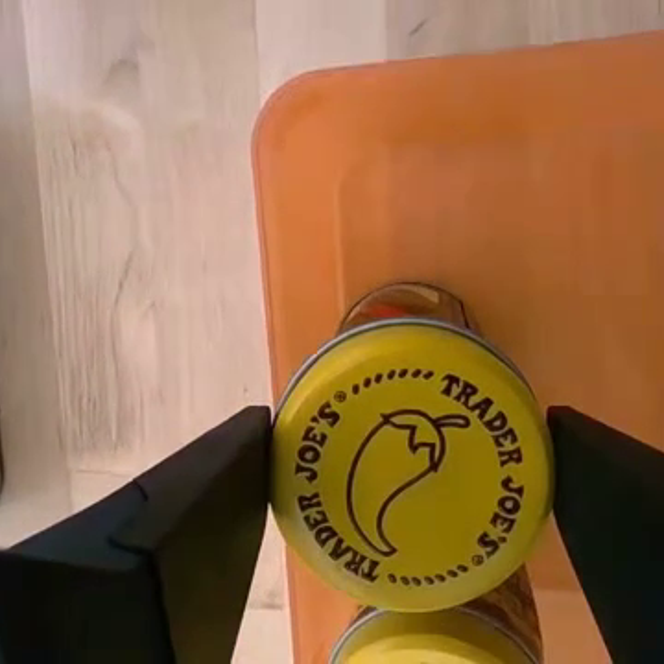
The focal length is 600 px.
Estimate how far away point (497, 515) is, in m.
0.096
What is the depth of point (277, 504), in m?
0.099
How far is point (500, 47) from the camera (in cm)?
19.8
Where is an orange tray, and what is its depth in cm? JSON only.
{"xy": [557, 177], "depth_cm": 20.1}
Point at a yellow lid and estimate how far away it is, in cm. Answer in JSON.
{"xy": [410, 434], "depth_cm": 9.5}
